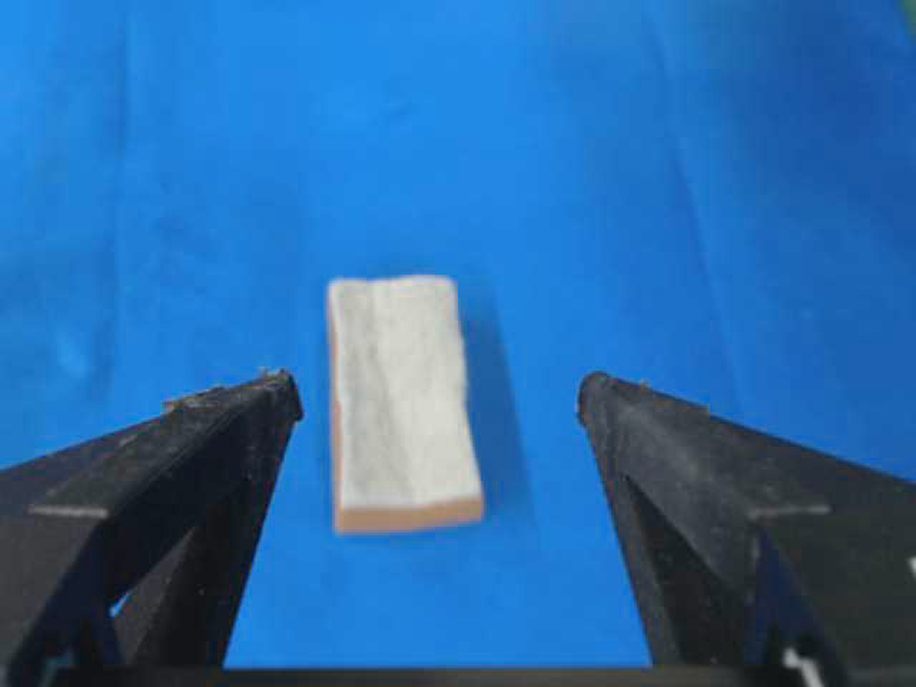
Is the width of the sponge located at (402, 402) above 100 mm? No.
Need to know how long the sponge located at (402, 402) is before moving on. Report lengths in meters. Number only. 0.112
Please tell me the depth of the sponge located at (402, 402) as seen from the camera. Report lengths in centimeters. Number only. 38.4
